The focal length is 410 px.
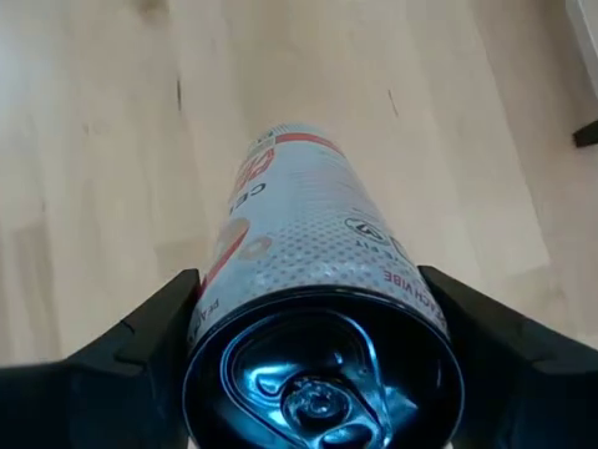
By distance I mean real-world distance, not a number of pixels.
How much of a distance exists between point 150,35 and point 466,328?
0.365 meters

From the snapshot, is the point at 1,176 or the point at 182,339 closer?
the point at 182,339

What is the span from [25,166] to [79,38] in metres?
0.128

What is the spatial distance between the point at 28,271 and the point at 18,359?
0.244ft

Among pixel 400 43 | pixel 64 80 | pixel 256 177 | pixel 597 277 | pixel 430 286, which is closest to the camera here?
pixel 430 286

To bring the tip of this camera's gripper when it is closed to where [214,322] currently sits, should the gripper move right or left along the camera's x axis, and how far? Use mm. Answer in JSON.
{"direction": "left", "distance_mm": 17}

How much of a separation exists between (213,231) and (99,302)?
0.113 m

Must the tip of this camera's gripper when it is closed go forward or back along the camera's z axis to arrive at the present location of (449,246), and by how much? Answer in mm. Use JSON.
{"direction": "forward", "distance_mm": 190}

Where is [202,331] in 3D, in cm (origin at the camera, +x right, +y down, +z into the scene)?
(-1.9, 2.1, 7.7)

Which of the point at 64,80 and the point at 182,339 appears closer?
the point at 182,339

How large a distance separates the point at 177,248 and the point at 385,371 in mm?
264

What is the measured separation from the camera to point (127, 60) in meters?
0.346

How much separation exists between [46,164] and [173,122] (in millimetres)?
123

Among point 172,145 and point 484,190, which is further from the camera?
point 172,145

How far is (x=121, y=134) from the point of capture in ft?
1.105

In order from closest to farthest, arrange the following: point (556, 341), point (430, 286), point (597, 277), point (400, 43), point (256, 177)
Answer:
point (556, 341) < point (430, 286) < point (256, 177) < point (597, 277) < point (400, 43)

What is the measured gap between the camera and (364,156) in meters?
0.314

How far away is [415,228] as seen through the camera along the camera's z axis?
11.94 inches

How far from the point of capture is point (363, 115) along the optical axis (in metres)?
0.318

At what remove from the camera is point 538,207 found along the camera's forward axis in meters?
0.297

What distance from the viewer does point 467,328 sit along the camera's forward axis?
0.267 feet

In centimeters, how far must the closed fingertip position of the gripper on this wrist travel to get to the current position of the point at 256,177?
4.3

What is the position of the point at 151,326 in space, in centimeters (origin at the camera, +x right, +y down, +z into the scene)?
(-2.7, 1.9, 7.3)

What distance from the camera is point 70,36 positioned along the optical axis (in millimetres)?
356

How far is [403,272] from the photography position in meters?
0.085

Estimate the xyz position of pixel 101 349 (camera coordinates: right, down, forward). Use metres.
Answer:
(-0.032, 0.020, 0.063)

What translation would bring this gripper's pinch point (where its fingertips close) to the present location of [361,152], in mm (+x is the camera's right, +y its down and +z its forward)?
(46, -73, 205)
